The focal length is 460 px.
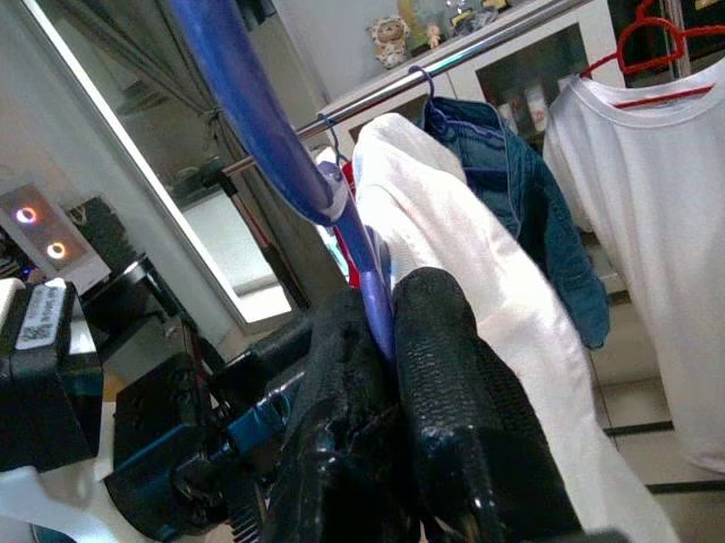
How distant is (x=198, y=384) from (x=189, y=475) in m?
0.027

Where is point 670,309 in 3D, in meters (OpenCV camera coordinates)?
(0.435, 0.062, 0.647)

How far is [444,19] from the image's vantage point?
111.8 centimetres

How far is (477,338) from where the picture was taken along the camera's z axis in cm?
7.2

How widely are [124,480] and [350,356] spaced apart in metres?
0.098

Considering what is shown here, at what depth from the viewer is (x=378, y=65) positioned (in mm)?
1255

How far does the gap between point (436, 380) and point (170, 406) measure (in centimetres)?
10.3

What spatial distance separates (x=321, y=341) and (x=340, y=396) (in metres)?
0.015

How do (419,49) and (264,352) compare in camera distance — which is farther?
(419,49)

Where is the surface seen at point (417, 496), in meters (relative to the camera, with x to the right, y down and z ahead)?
(0.007, 0.032, 0.063)

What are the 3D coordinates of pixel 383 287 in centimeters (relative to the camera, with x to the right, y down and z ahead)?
(0.3, 0.4, 8.3)

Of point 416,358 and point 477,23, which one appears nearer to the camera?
point 416,358

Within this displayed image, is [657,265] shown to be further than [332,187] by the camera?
Yes

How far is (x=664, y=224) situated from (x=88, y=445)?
68.8 cm

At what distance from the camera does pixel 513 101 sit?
977 mm

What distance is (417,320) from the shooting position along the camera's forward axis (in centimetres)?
7.3

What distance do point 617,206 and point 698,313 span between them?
18.2cm

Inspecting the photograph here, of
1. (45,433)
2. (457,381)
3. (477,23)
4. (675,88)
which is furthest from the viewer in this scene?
(477,23)

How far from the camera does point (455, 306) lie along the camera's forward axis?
0.252 feet

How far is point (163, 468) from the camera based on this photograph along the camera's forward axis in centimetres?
12.8

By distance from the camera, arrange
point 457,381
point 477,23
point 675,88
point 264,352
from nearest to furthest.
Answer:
point 457,381 → point 264,352 → point 675,88 → point 477,23

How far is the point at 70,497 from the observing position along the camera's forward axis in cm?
11.9

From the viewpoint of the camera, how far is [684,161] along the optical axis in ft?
1.877
